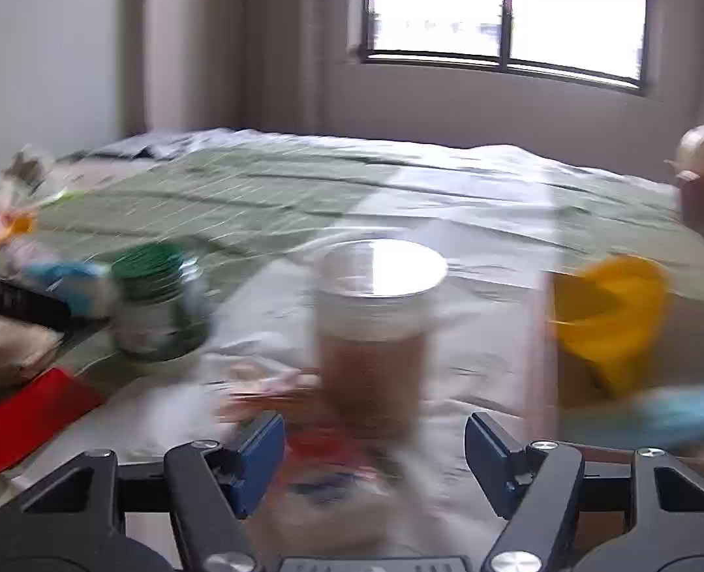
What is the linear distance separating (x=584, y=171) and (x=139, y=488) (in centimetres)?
126.7

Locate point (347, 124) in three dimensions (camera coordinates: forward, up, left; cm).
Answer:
(231.1, 79.7, 2.7)

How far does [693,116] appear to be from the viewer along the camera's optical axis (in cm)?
166.2

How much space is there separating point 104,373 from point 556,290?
0.345m

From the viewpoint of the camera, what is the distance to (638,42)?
1720 mm

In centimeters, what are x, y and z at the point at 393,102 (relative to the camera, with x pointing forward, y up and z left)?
(219.8, 87.2, -18.9)

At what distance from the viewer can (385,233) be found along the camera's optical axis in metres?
0.623

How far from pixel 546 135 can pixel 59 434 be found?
2.169 m

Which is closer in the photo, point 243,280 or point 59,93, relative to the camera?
point 243,280

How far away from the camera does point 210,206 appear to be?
28.85 inches

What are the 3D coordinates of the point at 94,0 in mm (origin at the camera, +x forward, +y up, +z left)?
(1404, 1075, 972)

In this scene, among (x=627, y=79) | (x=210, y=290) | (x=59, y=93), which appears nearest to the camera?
(x=210, y=290)

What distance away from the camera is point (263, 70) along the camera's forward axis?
223.2cm

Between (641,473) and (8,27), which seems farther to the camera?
(8,27)

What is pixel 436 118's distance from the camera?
7.072 ft

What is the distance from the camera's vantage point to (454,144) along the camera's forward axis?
7.107ft

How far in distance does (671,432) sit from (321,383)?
21.8 cm

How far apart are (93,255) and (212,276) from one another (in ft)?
0.547

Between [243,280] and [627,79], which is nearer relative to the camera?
[243,280]

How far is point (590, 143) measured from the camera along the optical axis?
1.926 m

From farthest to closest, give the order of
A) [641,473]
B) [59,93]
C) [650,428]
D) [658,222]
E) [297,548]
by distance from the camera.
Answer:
[59,93], [658,222], [650,428], [297,548], [641,473]

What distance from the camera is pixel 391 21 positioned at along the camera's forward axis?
6.939 ft

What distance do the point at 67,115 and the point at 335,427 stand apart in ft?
5.695
